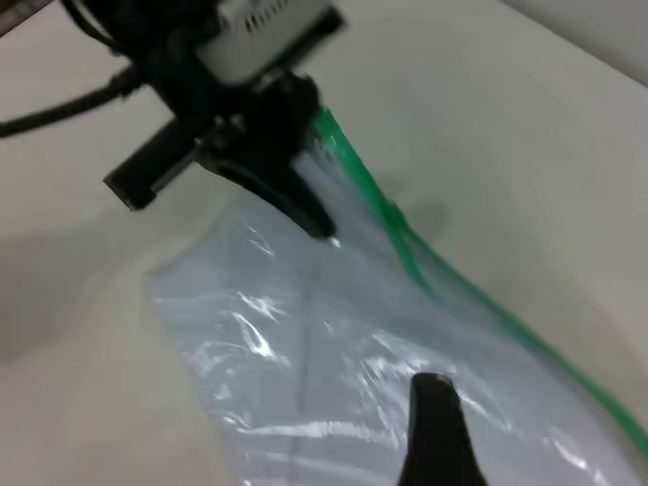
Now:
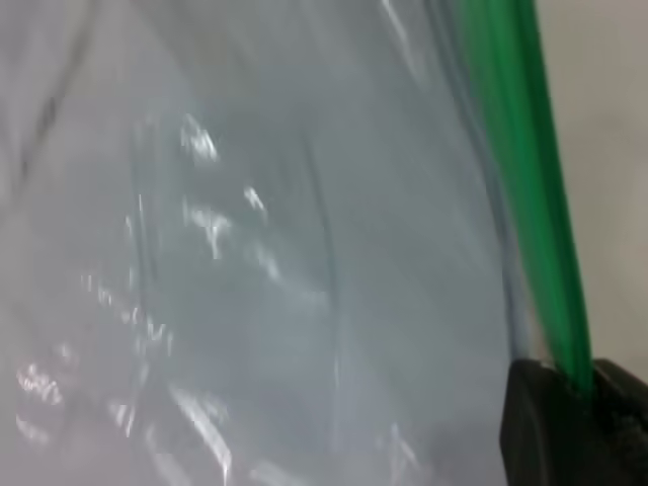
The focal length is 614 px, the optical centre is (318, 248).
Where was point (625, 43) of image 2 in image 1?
[569, 276]
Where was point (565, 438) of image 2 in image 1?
on the gripper
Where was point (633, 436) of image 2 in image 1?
on the gripper
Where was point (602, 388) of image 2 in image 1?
on the gripper
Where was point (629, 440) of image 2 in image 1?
on the gripper
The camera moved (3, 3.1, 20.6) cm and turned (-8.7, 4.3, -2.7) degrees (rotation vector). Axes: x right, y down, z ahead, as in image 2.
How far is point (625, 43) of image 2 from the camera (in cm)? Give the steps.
In image 1: (569, 276)
Lens distortion: small
Corrected for the turn = (569, 276) rotated by (8.7, -4.3, 2.7) degrees = (518, 193)
Disparity in y = 193 - 43 = 150 px
Pixels from centre = 193 - 248 = -55 px
Depth = (focal length · move down - pixels from centre · move ahead) / disparity = (614 · 3.1 - (-55) · 20.6) / 150 = (1903.4 - (-1133)) / 150 = 3036.4 / 150 = 20.2 cm
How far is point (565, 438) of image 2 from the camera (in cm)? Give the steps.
In image 1: it moves with the camera, so can't triangulate
Depth by eye ≈ 9.9 cm
